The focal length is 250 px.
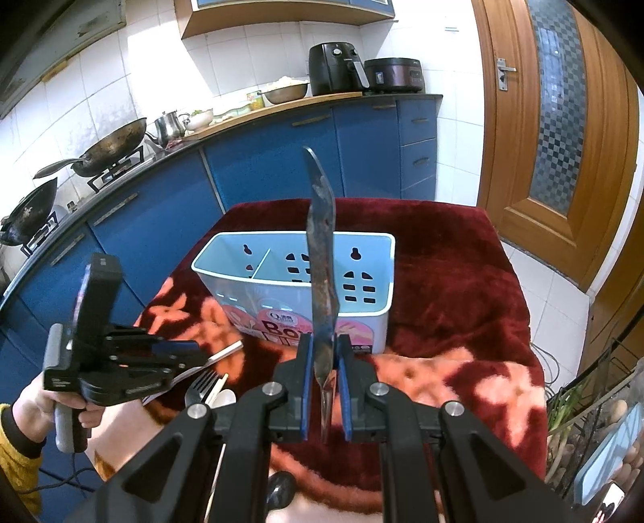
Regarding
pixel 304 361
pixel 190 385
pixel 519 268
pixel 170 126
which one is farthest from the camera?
pixel 519 268

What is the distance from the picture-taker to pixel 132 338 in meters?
0.194

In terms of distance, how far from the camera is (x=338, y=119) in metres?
0.755

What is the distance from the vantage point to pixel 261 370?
0.813ft

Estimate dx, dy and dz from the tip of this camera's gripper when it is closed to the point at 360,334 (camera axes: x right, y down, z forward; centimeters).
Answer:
(3.3, 1.4, 9.2)

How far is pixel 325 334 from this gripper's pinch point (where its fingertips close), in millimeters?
25

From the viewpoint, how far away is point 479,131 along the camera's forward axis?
94.2 centimetres

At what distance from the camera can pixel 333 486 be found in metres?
0.151

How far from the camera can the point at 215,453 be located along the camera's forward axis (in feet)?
0.199

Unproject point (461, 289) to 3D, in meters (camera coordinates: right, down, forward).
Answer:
(0.172, 0.012, 0.272)

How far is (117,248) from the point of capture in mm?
512

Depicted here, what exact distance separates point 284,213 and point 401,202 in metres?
0.237

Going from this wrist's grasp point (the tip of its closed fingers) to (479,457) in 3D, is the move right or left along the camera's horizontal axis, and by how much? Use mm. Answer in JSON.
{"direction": "right", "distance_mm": 45}

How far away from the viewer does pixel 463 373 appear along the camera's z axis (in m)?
0.199

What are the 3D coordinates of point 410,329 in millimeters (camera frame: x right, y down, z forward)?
(102, 58, 271)

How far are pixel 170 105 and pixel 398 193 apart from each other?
1.200 metres

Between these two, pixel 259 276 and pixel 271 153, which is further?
pixel 271 153

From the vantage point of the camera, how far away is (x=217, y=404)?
0.699 feet

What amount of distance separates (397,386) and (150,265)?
2.352ft

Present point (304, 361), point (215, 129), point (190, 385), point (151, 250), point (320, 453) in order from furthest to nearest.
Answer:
point (151, 250), point (215, 129), point (190, 385), point (320, 453), point (304, 361)

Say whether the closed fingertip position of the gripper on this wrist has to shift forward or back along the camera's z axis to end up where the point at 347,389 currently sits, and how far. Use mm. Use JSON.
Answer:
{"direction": "back", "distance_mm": 46}

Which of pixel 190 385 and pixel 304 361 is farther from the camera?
pixel 190 385

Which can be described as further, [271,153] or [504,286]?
[271,153]

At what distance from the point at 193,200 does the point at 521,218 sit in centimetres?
150.8

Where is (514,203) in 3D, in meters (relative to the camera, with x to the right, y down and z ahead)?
(1.051, -0.415, 1.000)

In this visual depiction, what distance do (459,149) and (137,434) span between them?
1644mm

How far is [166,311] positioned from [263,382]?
8.87 inches
